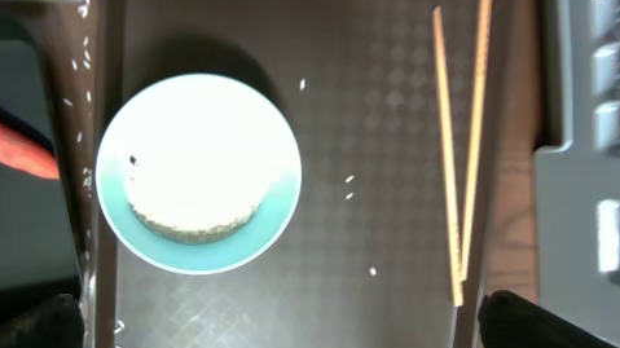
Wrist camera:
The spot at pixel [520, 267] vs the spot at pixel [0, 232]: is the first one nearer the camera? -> nope
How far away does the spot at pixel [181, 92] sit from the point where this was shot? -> 24.8 cm
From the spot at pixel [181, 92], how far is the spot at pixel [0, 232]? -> 15.2 cm
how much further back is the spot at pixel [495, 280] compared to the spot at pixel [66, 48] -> 11.6 cm
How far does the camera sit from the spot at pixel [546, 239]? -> 37.3 cm
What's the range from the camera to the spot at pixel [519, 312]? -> 8.5 cm
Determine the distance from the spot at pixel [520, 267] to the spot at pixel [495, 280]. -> 2.8 cm
